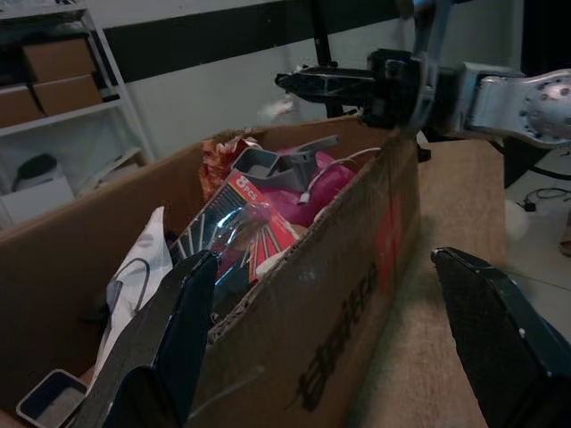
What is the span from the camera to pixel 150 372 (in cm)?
6.3

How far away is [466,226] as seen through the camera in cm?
48.5

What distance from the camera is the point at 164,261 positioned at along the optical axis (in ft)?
1.12

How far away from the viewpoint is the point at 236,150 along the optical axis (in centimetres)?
45.1

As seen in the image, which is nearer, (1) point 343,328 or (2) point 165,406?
(2) point 165,406

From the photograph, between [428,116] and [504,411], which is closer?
[504,411]

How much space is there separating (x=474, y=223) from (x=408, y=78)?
29.2cm

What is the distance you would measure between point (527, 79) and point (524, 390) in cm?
27.7

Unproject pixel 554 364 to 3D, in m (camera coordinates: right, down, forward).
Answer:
(0.047, 0.027, 0.063)

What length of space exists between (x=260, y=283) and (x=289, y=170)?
220 mm

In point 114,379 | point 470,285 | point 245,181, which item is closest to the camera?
point 114,379

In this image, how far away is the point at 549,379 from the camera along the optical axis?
0.207ft

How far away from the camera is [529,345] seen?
6.7 cm

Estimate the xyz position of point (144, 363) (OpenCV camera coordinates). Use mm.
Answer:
(-25, 27, 63)

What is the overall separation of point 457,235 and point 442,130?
209mm

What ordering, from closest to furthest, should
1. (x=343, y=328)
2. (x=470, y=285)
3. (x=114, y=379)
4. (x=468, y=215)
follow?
(x=114, y=379), (x=470, y=285), (x=343, y=328), (x=468, y=215)

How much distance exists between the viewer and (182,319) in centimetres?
7.6

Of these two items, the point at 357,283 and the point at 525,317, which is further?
the point at 357,283

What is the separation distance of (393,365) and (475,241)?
218 mm

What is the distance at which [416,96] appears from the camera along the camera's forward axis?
282 mm

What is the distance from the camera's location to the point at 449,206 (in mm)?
545

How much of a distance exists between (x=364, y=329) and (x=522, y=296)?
9.28 inches

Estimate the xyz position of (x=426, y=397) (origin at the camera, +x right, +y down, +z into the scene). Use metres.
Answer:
(0.107, 0.144, 0.280)
